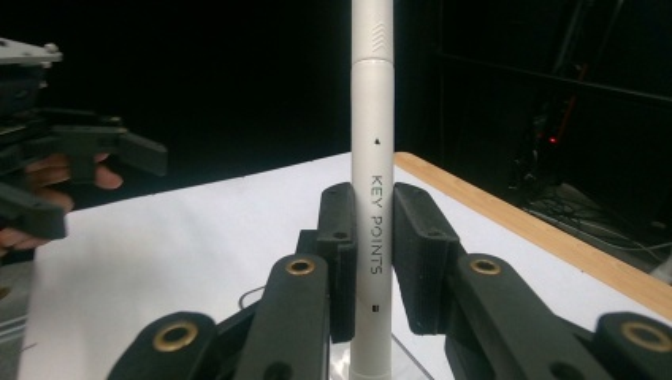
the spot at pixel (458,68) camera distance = 126.2 centimetres
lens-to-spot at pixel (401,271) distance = 9.0 centimetres
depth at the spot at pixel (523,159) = 172.7 centimetres
